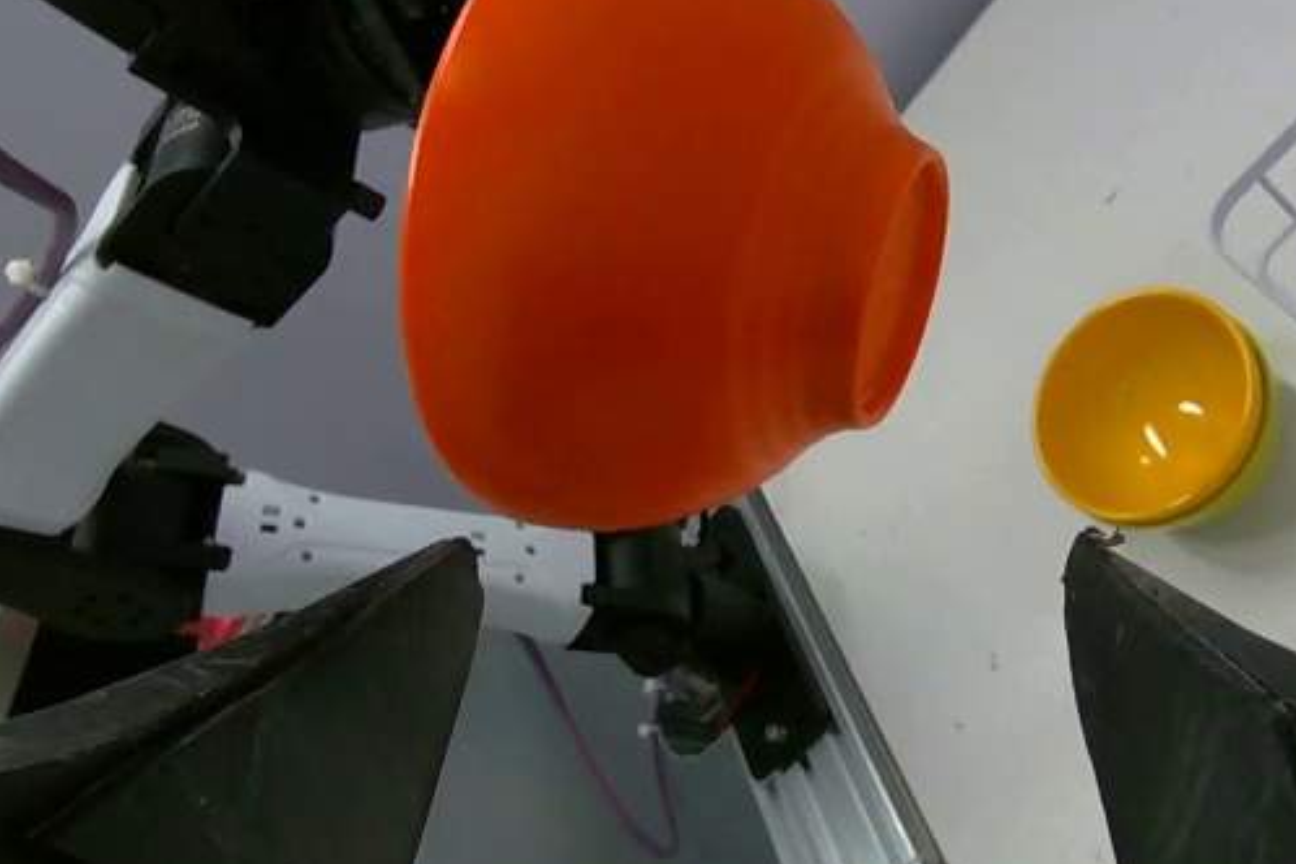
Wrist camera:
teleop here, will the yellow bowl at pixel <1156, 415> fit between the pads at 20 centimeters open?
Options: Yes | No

Yes

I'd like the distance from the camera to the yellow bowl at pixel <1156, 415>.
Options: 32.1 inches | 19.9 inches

19.9 inches

